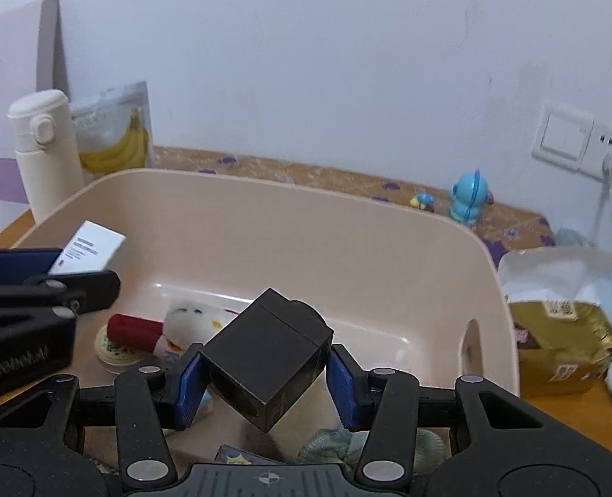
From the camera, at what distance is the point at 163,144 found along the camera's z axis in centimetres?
62.1

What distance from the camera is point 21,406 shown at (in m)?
0.07

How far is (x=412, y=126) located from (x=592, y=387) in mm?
397

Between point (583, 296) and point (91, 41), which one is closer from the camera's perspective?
point (583, 296)

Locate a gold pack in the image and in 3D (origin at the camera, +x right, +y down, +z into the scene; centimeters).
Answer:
(561, 341), at (19.4, 6.7, 25.1)

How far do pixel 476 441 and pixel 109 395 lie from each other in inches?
3.22

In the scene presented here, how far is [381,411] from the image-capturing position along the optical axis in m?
0.08

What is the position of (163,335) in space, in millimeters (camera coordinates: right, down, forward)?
(-96, 59, 255)

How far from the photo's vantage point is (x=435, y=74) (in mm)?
478

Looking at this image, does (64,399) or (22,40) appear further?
(22,40)

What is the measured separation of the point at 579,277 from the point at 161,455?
0.32 metres

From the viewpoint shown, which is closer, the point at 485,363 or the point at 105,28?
the point at 485,363

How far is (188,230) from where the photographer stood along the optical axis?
31.8 cm

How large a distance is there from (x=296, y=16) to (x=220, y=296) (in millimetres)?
380

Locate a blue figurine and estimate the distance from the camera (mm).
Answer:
(467, 199), 472 mm

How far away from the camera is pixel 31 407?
0.231ft

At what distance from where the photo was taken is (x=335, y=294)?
0.32 m

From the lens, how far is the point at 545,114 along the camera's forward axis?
1.523 ft

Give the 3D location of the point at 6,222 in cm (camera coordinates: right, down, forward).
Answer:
(-59.6, -5.8, 63.9)

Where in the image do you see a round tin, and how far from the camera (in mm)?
[115,350], 264 mm
